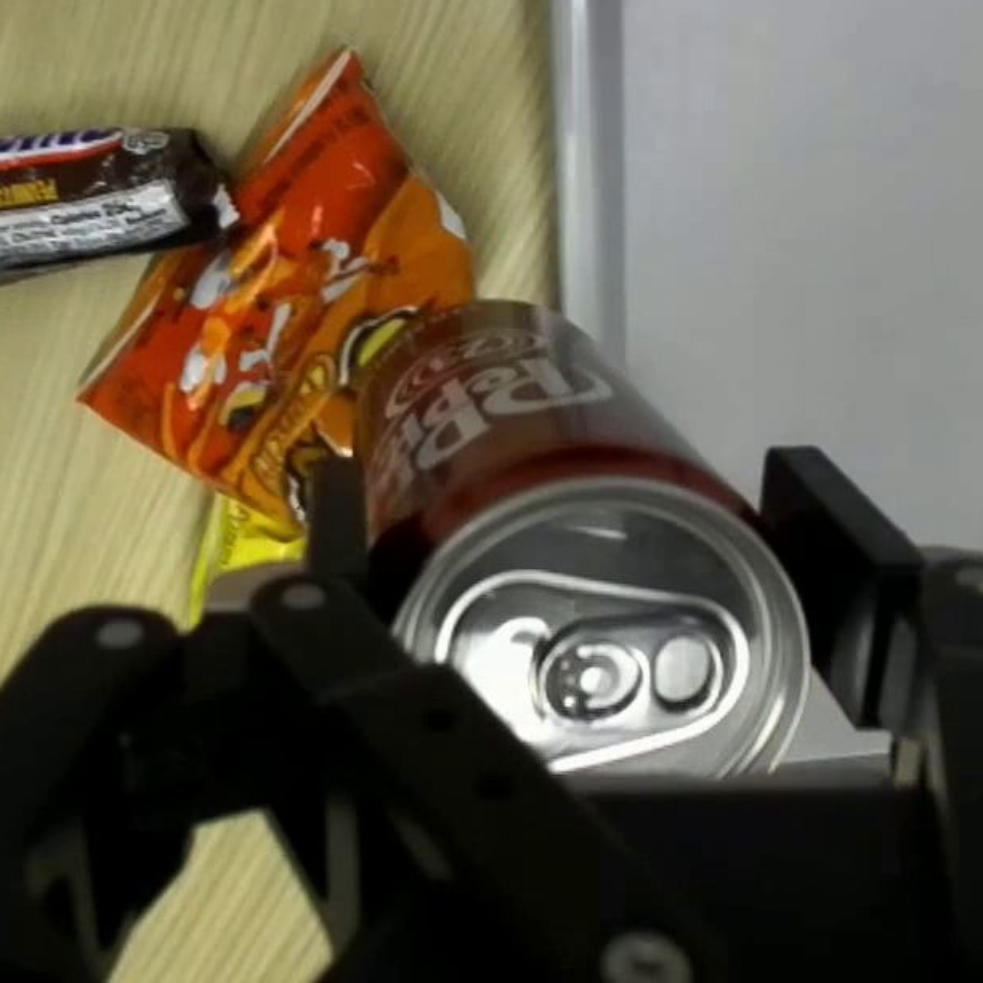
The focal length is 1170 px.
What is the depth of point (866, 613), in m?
0.13
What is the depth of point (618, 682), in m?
0.14
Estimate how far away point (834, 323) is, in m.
0.33
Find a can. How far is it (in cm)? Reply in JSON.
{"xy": [603, 600], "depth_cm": 14.3}
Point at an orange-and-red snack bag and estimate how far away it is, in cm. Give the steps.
Position in the image: (268, 311)
Edges: (175, 461), (405, 156)
Apparent span = sqrt((405 - 175)**2 + (461 - 156)**2) = 382 px
Physical span ~ 9.4 cm
Distance from the camera = focal length * physical span / apparent span = 1170 * 9.4 / 382 = 28.8 cm
